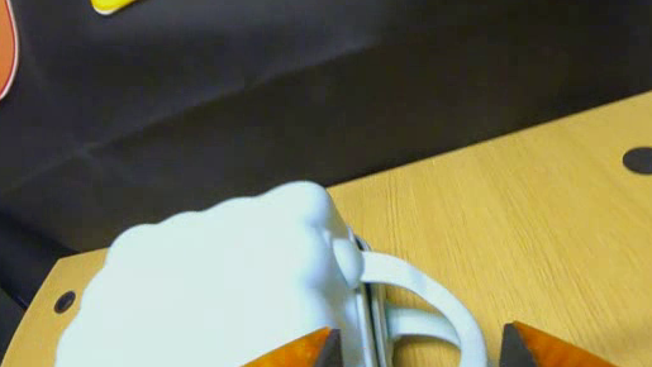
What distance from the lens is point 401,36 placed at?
0.381 metres

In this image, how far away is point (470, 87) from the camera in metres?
0.413

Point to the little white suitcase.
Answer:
[212,322]

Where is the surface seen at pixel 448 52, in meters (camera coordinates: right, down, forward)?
(0.125, -0.158, 0.388)

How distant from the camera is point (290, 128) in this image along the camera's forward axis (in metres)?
0.455

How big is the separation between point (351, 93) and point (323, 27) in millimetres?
87

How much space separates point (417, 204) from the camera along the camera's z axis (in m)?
0.430

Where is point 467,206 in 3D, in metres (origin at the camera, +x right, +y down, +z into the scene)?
(0.145, 0.029, 0.395)

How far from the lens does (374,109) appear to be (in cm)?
43.6

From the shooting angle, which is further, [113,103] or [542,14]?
[113,103]

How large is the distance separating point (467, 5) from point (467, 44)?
4.9 centimetres

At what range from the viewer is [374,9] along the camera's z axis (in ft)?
1.198

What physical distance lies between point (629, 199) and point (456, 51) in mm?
251

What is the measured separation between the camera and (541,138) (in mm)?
432

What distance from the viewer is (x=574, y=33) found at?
1.171 ft

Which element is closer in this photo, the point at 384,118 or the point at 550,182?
the point at 550,182

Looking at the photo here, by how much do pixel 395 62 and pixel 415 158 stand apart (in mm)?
140

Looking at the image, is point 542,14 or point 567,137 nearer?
point 542,14
